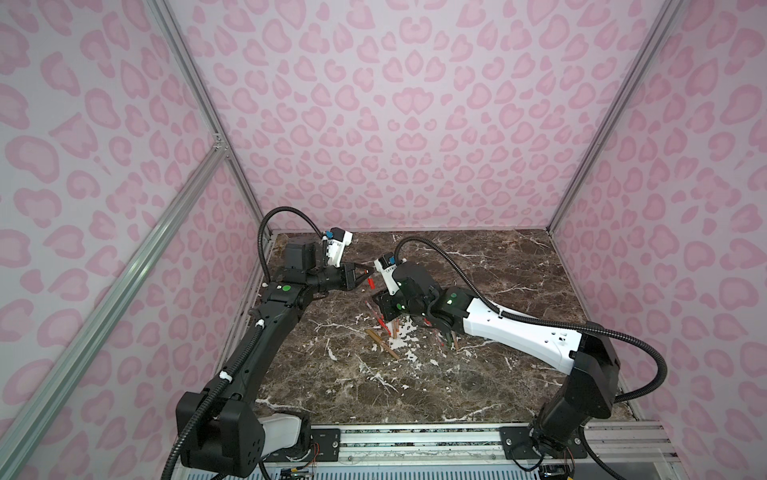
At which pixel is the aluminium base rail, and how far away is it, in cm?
(650, 441), 76.6 cm
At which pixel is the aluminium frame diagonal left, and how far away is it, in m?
(189, 190), 0.787 m
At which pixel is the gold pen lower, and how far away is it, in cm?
(375, 337), 93.2 cm
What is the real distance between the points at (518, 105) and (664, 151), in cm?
39.0
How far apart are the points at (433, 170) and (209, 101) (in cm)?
71.3
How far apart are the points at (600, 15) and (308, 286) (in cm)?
95.1
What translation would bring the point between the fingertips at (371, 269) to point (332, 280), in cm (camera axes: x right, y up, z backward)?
-8.1, -1.9, 9.3
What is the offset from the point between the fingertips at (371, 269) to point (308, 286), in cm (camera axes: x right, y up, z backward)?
-11.6, -2.6, 15.6
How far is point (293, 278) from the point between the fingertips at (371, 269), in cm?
21.3
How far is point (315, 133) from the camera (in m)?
0.956
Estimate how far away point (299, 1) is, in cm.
71.8
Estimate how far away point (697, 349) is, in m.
0.688
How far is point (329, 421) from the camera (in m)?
0.788
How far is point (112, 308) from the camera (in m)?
0.561
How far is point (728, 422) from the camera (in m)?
0.627
